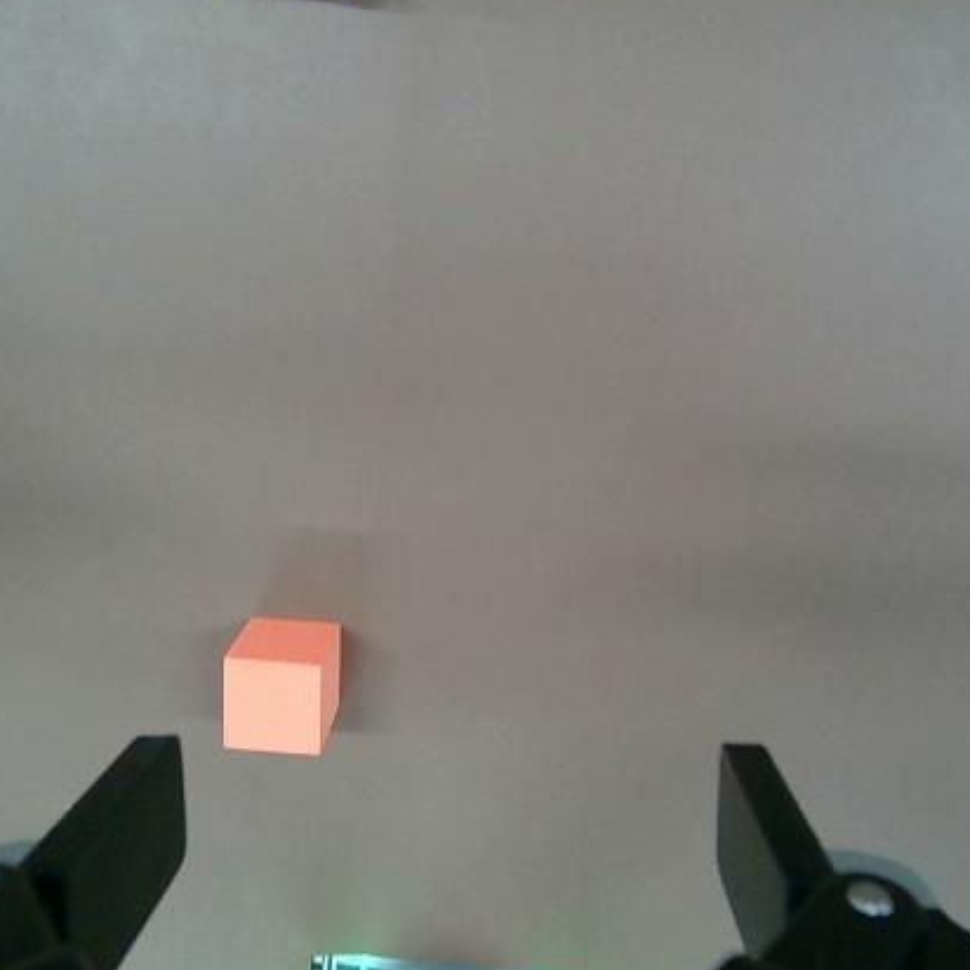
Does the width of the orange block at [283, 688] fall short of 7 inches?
yes

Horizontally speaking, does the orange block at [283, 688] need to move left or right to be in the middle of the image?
right

